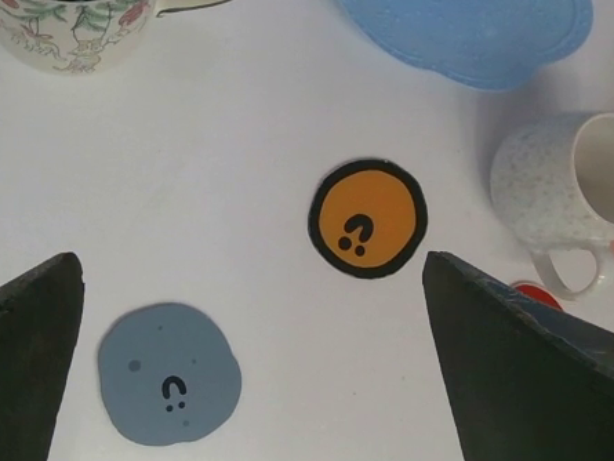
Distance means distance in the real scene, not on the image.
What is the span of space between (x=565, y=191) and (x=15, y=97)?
34.3 cm

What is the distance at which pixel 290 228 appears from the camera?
39.8 centimetres

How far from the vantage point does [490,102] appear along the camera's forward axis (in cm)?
46.6

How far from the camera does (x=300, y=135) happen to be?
0.41 meters

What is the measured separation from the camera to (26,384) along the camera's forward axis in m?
0.11

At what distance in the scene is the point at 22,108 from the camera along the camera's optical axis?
0.34m

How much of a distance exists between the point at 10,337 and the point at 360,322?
0.33 meters

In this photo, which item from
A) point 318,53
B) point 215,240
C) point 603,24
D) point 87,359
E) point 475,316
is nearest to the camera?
point 475,316

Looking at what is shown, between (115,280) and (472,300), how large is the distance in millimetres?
278

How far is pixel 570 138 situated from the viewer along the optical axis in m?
0.38

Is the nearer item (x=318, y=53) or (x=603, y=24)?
(x=318, y=53)

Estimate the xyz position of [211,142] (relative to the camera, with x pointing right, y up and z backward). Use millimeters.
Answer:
(-63, 57, -382)

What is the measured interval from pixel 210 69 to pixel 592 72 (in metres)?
0.33

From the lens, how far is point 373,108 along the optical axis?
427 millimetres

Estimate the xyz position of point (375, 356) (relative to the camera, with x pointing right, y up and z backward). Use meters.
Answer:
(0.046, -0.086, -0.414)

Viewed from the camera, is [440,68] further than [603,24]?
No

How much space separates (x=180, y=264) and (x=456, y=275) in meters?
0.27

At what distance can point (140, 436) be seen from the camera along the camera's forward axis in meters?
0.35

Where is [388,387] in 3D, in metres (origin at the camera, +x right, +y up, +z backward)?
(0.054, -0.106, -0.416)

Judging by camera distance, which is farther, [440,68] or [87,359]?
[440,68]

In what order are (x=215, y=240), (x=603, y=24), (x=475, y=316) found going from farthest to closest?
(x=603, y=24) > (x=215, y=240) > (x=475, y=316)

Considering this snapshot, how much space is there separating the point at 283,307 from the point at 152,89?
6.50 inches

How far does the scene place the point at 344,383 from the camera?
0.41m
